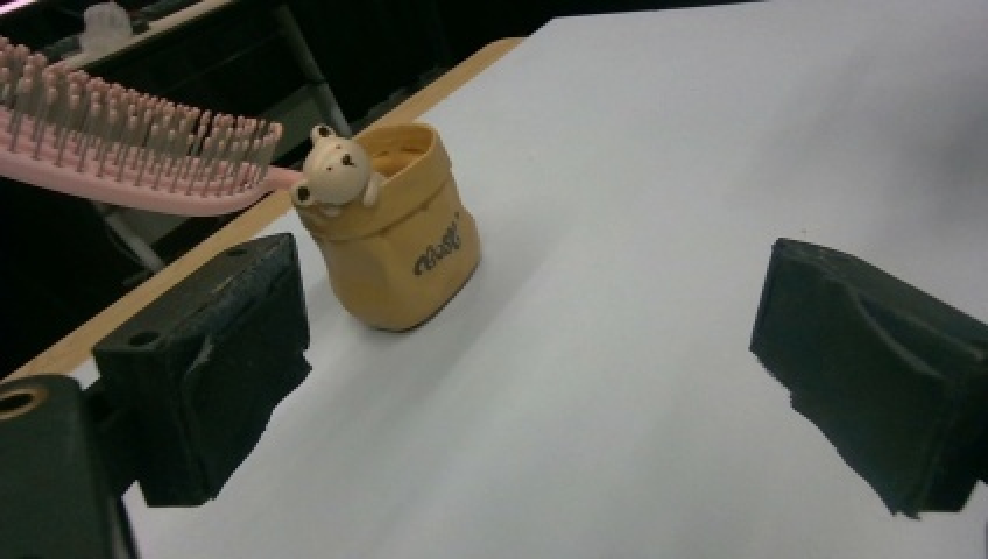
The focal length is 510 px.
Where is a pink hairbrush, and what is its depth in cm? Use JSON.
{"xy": [101, 143], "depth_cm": 15.5}
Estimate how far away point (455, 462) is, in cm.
19.8
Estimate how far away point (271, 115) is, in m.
1.615
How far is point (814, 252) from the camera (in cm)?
8.5
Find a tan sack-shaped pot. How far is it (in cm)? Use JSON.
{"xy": [399, 241], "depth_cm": 23.1}
